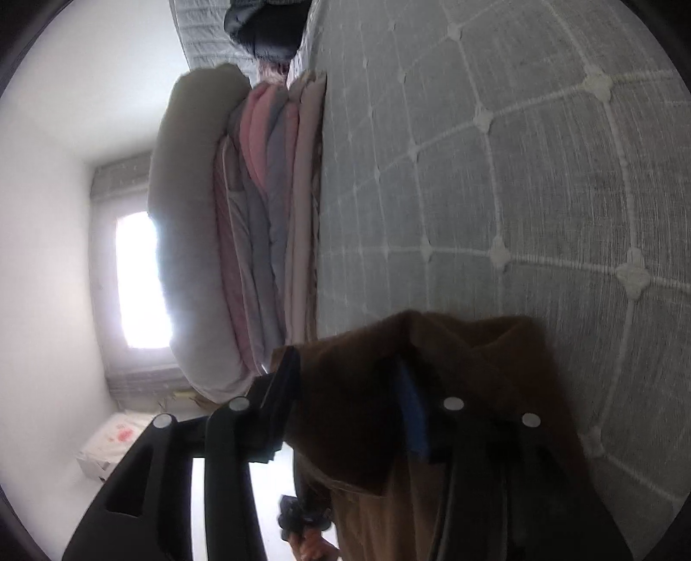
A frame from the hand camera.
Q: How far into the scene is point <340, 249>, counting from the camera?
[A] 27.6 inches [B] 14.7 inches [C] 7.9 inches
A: [B] 14.7 inches
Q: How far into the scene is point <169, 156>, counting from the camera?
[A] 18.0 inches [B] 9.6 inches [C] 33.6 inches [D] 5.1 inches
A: [A] 18.0 inches
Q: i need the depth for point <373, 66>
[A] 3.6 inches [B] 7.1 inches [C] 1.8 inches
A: [B] 7.1 inches
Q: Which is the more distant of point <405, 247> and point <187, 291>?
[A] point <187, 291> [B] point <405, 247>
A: [A] point <187, 291>
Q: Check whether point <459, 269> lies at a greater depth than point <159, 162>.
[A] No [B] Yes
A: [A] No
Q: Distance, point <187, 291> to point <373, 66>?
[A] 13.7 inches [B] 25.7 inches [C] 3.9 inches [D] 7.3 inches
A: [B] 25.7 inches
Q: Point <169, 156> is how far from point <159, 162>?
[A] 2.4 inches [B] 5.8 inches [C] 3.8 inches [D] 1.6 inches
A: [D] 1.6 inches
